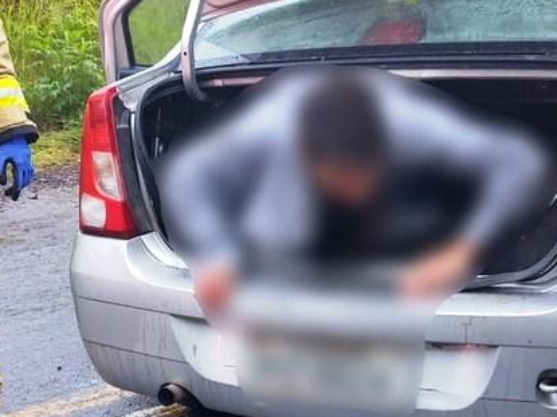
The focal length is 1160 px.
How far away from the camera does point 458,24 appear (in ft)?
11.0

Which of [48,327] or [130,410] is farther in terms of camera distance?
[48,327]

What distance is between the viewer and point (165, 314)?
2981mm

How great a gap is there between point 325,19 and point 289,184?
97cm

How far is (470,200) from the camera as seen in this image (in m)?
2.82

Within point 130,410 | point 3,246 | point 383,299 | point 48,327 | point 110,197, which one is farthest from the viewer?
point 3,246

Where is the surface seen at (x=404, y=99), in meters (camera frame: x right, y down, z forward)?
(0.32, -0.27, 2.96)

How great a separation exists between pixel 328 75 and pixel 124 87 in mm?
652

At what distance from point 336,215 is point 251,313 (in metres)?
0.31

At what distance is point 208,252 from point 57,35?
756cm

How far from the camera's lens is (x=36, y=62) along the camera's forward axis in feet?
32.4

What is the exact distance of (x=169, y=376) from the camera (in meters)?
3.02

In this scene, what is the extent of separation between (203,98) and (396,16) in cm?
62

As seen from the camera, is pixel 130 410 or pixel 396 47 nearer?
pixel 396 47

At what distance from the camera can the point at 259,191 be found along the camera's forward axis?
9.20 ft

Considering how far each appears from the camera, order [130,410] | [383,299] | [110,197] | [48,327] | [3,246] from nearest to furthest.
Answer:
[383,299]
[110,197]
[130,410]
[48,327]
[3,246]

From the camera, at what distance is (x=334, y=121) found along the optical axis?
2.76 meters

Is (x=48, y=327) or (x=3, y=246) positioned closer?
(x=48, y=327)

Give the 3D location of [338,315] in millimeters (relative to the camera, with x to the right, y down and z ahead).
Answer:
(136, 242, 2597)

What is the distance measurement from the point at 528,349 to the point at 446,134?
64cm

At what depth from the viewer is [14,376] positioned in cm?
443

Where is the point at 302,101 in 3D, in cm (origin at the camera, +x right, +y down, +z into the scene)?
(6, -27, 296)

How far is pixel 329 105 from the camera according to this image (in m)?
2.87
